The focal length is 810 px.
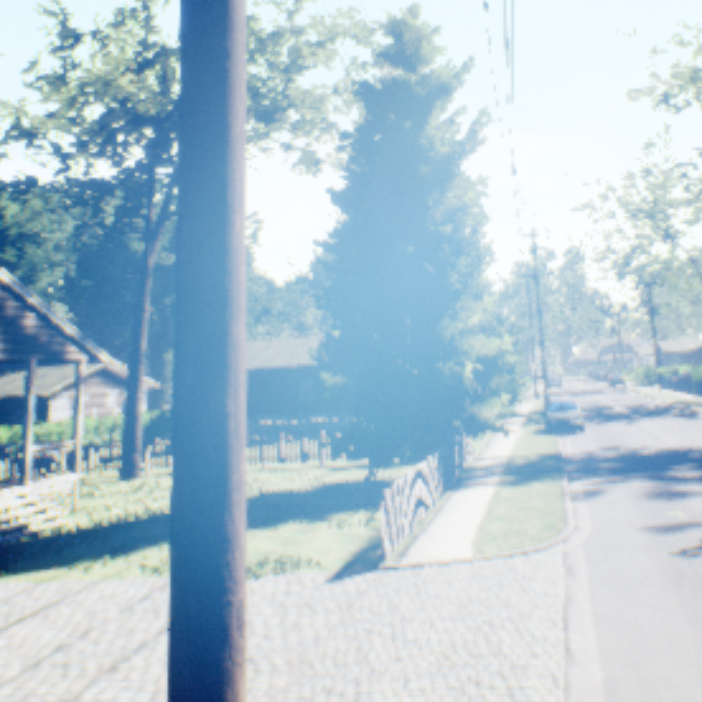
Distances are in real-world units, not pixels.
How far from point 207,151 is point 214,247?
1.03 feet

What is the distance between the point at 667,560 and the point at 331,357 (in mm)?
13958

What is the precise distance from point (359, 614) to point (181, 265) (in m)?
11.4

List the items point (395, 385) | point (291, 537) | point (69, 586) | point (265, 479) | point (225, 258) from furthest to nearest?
1. point (265, 479)
2. point (395, 385)
3. point (291, 537)
4. point (69, 586)
5. point (225, 258)

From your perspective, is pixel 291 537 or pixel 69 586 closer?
pixel 69 586

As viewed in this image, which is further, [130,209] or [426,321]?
[130,209]

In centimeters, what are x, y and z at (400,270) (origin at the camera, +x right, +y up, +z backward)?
(166, 267, -2604)

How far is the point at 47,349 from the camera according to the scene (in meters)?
25.6

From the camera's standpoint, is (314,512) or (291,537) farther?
(314,512)

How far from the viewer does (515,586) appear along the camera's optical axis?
13.8m

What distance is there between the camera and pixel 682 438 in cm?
3518

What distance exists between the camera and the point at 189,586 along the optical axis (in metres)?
2.58

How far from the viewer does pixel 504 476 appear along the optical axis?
26561mm

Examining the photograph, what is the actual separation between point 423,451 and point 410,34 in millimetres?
14260

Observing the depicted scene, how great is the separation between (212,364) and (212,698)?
904mm

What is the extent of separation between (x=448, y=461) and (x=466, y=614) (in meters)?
13.9

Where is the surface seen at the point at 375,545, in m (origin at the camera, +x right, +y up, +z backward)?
(0.63, -3.84, -18.23)

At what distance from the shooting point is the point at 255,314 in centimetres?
7861

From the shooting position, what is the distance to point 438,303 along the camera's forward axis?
26752mm

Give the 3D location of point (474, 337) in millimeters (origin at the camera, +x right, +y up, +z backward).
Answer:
(4094, 580, -26625)

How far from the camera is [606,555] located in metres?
15.4

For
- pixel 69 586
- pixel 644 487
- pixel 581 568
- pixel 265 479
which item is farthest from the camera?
pixel 265 479

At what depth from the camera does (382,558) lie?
16.1m
